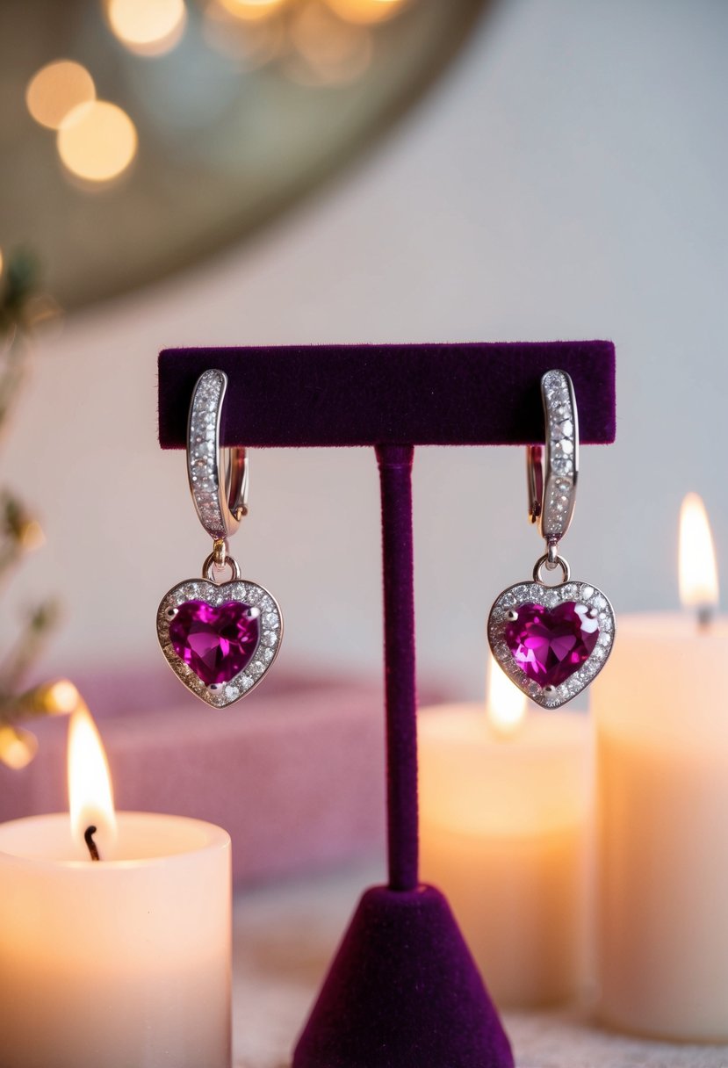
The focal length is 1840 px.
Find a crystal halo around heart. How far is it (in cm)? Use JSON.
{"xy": [227, 616], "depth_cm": 17.0}
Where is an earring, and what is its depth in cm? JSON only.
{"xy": [568, 608], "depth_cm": 17.0}
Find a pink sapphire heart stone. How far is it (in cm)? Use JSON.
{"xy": [551, 639], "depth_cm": 16.9}
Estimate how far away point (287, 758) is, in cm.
24.2
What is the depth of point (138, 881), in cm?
16.8
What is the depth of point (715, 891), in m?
0.186
